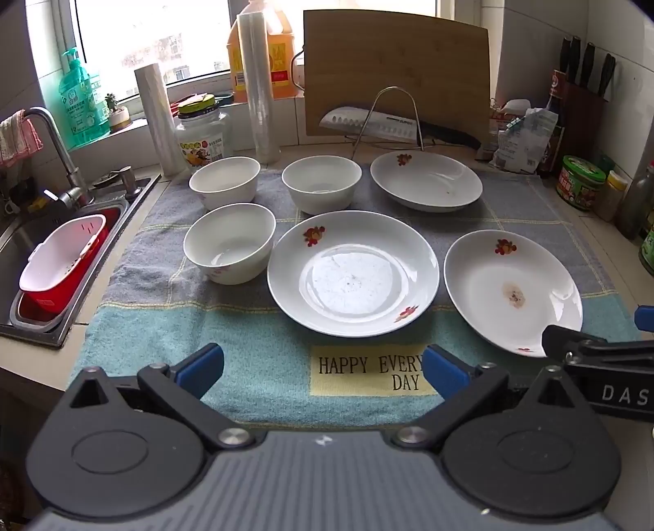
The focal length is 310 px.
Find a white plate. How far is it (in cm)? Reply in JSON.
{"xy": [348, 273], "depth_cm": 34.4}
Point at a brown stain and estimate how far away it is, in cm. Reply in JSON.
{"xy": [511, 292], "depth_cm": 31.3}
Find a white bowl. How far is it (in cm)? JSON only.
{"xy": [230, 242], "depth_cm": 37.2}
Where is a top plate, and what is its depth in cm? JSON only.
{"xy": [423, 181], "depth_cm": 48.0}
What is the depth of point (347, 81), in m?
0.45
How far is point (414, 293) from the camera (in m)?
0.31
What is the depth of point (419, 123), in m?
0.48
